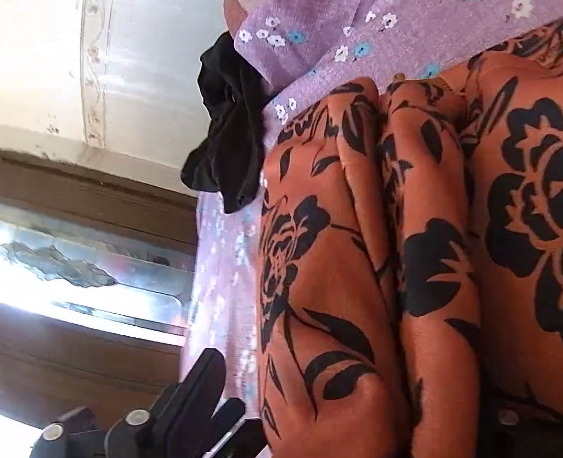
- Range to the point at (119, 38) (cm)? Answer in JSON.
- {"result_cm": 70.8}
- Range to the point at (521, 41) (cm)? Answer in JSON.
- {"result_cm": 11.4}
- Range to the point at (489, 382) (cm)? Answer in JSON.
- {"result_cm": 7.7}
- Range to the point at (162, 258) (cm)? Answer in JSON.
- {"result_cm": 117.8}
- Range to the point at (420, 20) (cm)? Answer in JSON.
- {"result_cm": 21.4}
- Range to the point at (200, 161) (cm)? Answer in JSON.
- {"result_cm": 59.8}
- How far is the point at (504, 112) from where the picture was taken (cm)? Answer in JSON.
- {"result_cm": 8.8}
